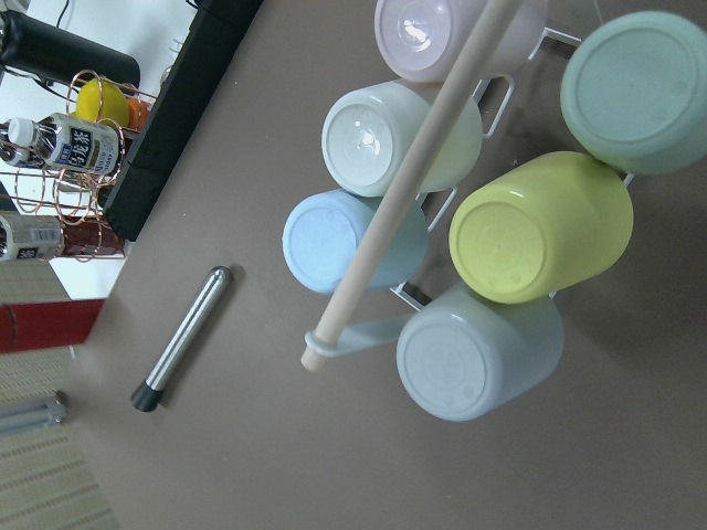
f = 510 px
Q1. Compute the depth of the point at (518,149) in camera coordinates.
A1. Around 38.7 cm.

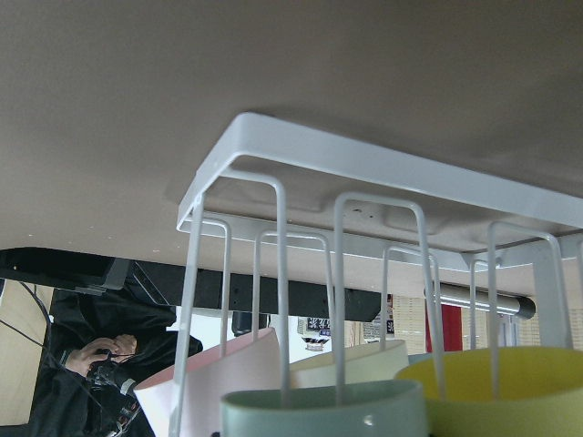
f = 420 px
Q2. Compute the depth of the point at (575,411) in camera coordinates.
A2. Around 12.5 cm.

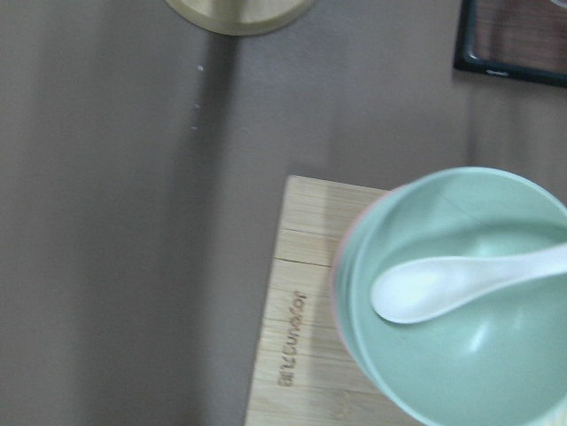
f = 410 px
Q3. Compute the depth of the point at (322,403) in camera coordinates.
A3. Around 30.2 cm.

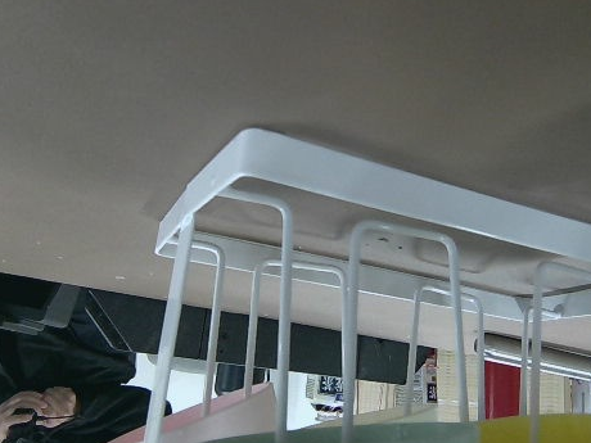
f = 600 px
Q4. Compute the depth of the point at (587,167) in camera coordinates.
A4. Around 16.7 cm.

